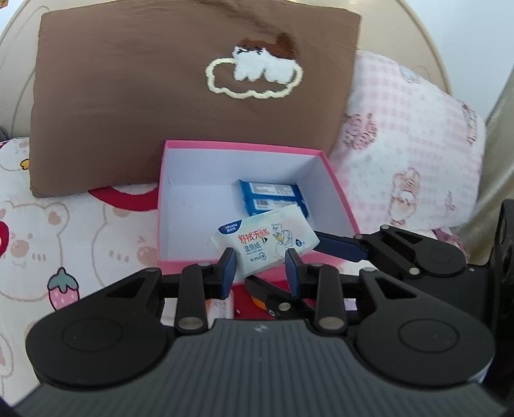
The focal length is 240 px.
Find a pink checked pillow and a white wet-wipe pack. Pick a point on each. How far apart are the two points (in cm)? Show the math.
Pink checked pillow: at (411, 145), depth ~ 45.7 cm
White wet-wipe pack: at (265, 242), depth ~ 15.3 cm
Difference in the image plane ~ 37.2 cm
Depth difference = 45.7 - 15.3 = 30.4 cm
Straight-line distance = sqrt(difference in the image plane**2 + depth difference**2) = sqrt(37.2**2 + 30.4**2) = 48.0 cm
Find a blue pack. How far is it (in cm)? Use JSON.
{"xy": [273, 197], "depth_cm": 45.7}
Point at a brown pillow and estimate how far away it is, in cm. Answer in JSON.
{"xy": [154, 97], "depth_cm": 32.0}
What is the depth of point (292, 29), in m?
0.32
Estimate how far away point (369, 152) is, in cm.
44.9
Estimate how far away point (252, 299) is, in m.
0.35
